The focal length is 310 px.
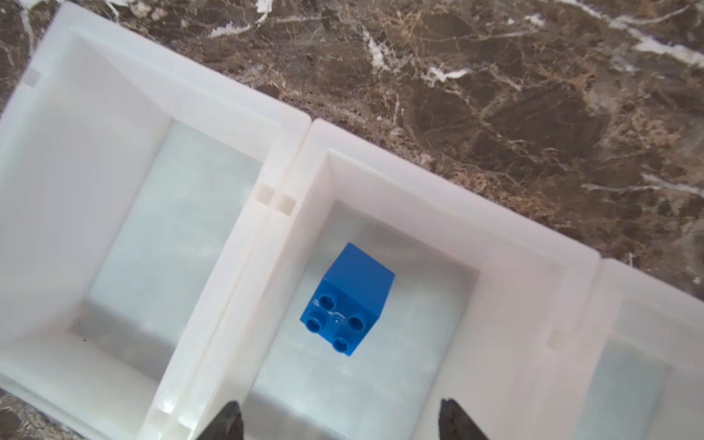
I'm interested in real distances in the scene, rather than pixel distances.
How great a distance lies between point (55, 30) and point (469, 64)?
0.729ft

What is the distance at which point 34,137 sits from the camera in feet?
0.434

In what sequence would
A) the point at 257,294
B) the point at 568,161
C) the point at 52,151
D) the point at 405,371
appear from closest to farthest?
the point at 257,294
the point at 52,151
the point at 405,371
the point at 568,161

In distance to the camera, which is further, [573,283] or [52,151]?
[52,151]

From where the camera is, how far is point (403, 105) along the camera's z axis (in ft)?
0.695

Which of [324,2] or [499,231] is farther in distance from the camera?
[324,2]

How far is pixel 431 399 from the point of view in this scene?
0.174 metres

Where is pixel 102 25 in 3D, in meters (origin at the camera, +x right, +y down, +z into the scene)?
(-0.107, -0.077, 0.133)

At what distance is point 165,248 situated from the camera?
7.62 inches

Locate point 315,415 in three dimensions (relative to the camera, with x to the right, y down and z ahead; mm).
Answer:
(-22, 110, 179)

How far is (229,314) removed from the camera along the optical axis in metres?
0.114

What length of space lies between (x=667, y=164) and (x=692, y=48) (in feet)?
0.247

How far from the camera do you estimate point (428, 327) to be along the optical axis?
0.614 feet

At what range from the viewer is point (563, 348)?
0.369 feet

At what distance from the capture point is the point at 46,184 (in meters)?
0.143

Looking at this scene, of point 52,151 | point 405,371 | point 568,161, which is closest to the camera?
point 52,151

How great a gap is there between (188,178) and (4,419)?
18.5 cm

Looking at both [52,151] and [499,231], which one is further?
[52,151]

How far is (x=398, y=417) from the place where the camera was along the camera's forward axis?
0.589 ft

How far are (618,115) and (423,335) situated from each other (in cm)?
18.3

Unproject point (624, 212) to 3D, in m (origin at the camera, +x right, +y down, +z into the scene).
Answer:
(0.170, -0.004, 0.202)

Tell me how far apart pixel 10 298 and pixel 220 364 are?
0.416 feet

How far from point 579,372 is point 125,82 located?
0.240m
